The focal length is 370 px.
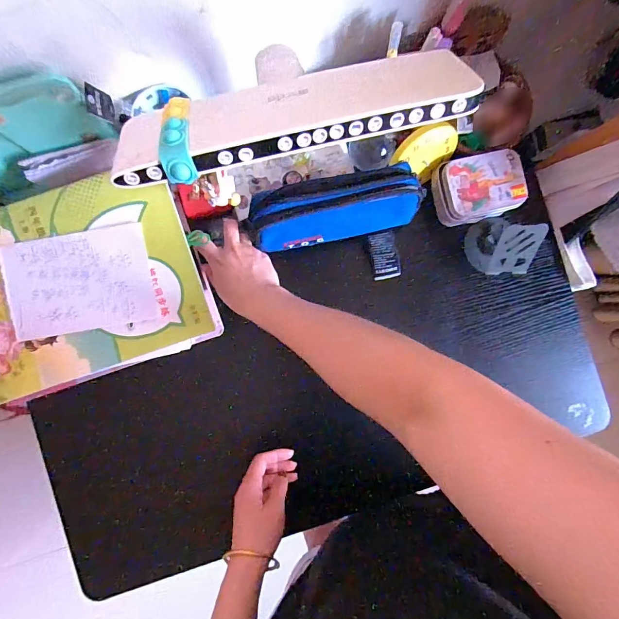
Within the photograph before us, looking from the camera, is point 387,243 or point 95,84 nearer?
point 95,84

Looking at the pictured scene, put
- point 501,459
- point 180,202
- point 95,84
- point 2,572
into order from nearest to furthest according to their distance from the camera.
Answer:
point 501,459
point 95,84
point 180,202
point 2,572

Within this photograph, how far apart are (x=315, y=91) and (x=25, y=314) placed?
0.394m

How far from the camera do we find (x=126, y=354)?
1.409 feet

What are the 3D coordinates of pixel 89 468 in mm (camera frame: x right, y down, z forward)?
(-282, 203, 478)

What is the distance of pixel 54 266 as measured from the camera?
0.418 meters

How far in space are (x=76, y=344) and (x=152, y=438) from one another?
0.165 meters

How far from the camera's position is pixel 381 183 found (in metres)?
0.492

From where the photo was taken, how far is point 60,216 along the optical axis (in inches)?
16.49

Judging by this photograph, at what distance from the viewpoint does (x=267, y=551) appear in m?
0.408

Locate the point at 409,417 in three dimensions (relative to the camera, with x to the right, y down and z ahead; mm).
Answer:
(79, 85, 295)

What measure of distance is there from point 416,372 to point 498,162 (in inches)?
14.25

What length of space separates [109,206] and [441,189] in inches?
16.40

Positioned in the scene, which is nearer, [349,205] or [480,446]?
[480,446]

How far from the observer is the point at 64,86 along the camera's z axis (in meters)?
0.363

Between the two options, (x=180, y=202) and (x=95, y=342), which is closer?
(x=95, y=342)

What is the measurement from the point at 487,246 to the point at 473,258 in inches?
0.94

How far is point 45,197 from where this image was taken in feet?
1.361

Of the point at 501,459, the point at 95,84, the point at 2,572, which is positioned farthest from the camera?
the point at 2,572

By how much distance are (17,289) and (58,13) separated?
275mm

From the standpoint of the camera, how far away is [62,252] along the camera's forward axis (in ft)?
1.371

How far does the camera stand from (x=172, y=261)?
0.422m

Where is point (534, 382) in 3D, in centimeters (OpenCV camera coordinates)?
(34.7, 11.3, 57.6)
